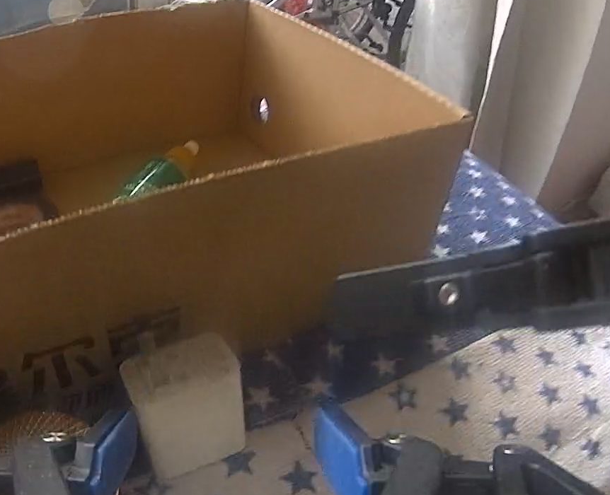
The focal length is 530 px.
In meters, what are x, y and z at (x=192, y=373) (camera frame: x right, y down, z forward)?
(-0.041, 0.047, 0.189)

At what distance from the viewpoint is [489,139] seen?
1224 mm

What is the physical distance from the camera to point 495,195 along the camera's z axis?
41.1cm

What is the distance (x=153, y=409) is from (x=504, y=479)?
133 mm

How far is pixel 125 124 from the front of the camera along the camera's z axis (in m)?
0.366

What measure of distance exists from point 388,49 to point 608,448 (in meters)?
1.410

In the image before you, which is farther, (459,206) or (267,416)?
(459,206)

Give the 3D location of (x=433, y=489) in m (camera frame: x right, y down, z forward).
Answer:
(0.023, 0.040, 0.082)

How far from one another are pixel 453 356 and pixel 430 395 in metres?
0.032

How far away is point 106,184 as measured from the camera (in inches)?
13.67

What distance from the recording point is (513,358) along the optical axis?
283 millimetres

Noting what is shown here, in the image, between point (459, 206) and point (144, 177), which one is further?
point (459, 206)

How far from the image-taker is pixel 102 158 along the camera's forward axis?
1.213 feet

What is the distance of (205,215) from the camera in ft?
0.591

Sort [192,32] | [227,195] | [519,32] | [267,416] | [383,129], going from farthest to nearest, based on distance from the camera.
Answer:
[519,32] → [192,32] → [383,129] → [267,416] → [227,195]

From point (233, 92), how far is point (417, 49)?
3.489ft

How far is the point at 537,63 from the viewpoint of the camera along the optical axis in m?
1.117

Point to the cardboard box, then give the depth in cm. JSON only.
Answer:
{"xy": [221, 261], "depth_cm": 20.0}
